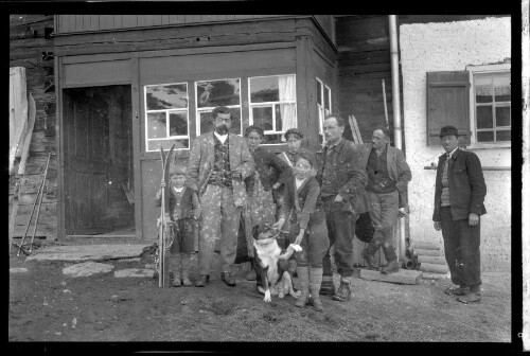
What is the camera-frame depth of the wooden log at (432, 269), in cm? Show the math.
Edges: (419, 267), (449, 269)
Real size across the line of sight ≈ 33.0 cm
Size in the image = √((449 − 419)² + (269 − 267)²) = 30 px
Focal length ≈ 460 px
Distance from the camera = focal length × real size / size in the image = 460 × 33.0 / 30 = 506.0 cm
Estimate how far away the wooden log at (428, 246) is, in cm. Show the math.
Edges: (413, 245), (439, 247)
Real size across the line of sight ≈ 30.2 cm
Size in the image = √((439 − 413)² + (247 − 245)²) = 26 px
Distance from the camera = focal length × real size / size in the image = 460 × 30.2 / 26 = 534.3 cm
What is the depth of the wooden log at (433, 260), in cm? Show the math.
Edges: (417, 258), (445, 260)
Real size across the line of sight ≈ 31.2 cm
Size in the image = √((445 − 417)² + (260 − 258)²) = 28 px
Distance from the camera = focal length × real size / size in the image = 460 × 31.2 / 28 = 512.6 cm
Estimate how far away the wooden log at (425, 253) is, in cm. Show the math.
Edges: (414, 252), (440, 253)
Real size across the line of sight ≈ 29.7 cm
Size in the image = √((440 − 414)² + (253 − 252)²) = 26 px
Distance from the camera = focal length × real size / size in the image = 460 × 29.7 / 26 = 525.5 cm
